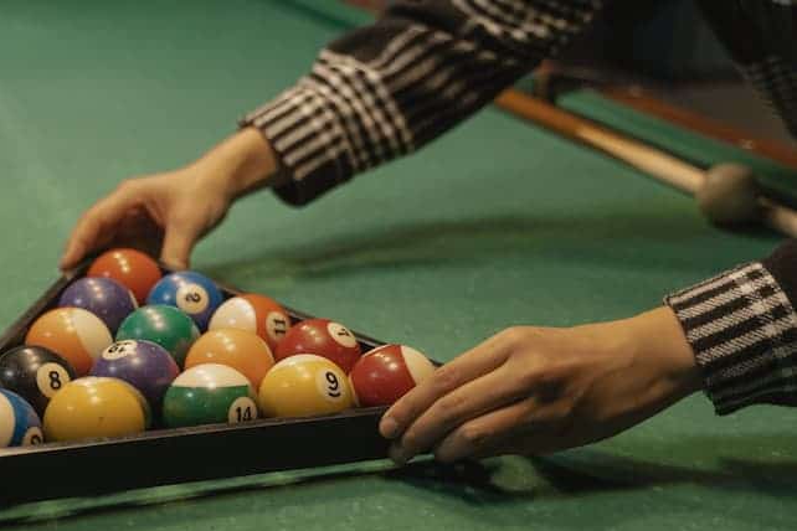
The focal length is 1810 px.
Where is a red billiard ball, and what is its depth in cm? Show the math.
Pixel: (389, 374)
Edges: (355, 387), (427, 357)
Span in pixels = sqrt((427 - 355)^2 + (387 - 357)^2) = 78 px
Actual span ≈ 4.9 cm
Depth = focal length * actual span / span in pixels = 1810 * 4.9 / 78 = 113.7 cm
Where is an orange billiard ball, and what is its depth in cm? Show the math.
Pixel: (232, 352)
Edges: (193, 346), (272, 360)
Span in pixels = sqrt((272 - 193)^2 + (360 - 346)^2) = 80 px
Actual span ≈ 5.2 cm
Depth = focal length * actual span / span in pixels = 1810 * 5.2 / 80 = 117.7 cm
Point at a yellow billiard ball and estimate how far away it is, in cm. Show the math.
Pixel: (96, 410)
Edges: (45, 416), (148, 405)
Span in pixels = sqrt((148 - 45)^2 + (416 - 405)^2) = 104 px
Actual span ≈ 6.2 cm
Depth = focal length * actual span / span in pixels = 1810 * 6.2 / 104 = 107.9 cm
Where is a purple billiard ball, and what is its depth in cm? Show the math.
Pixel: (139, 367)
Edges: (99, 355), (175, 379)
Span in pixels = sqrt((175 - 99)^2 + (379 - 355)^2) = 80 px
Actual span ≈ 4.9 cm
Depth = focal length * actual span / span in pixels = 1810 * 4.9 / 80 = 110.9 cm
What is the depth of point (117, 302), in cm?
124.1
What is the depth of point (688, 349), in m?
1.086
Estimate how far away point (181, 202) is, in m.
1.399
